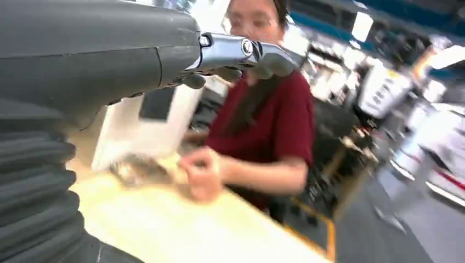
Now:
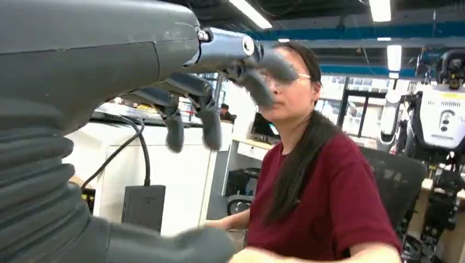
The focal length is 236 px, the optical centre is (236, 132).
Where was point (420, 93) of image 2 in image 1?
[372, 67]
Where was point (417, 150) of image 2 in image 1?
[351, 114]
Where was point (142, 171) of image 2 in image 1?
hidden
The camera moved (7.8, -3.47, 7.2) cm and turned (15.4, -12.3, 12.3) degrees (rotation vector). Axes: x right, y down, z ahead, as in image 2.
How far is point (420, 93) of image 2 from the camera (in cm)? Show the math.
Match in image 1: (372, 67)
Lens distortion: small
Corrected for the turn = (372, 67) rotated by (-15.4, 12.3, -12.3) degrees = (426, 91)
Parallax in x = 426 - 420 = 6 px, too small to triangulate
Depth by eye ≈ 147.8 cm
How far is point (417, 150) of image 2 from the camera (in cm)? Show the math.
Match in image 1: (351, 114)
Lens distortion: small
Corrected for the turn = (351, 114) rotated by (-15.4, 12.3, -12.3) degrees = (422, 146)
Parallax in x = 422 - 417 = 5 px, too small to triangulate
Depth by eye ≈ 150.8 cm
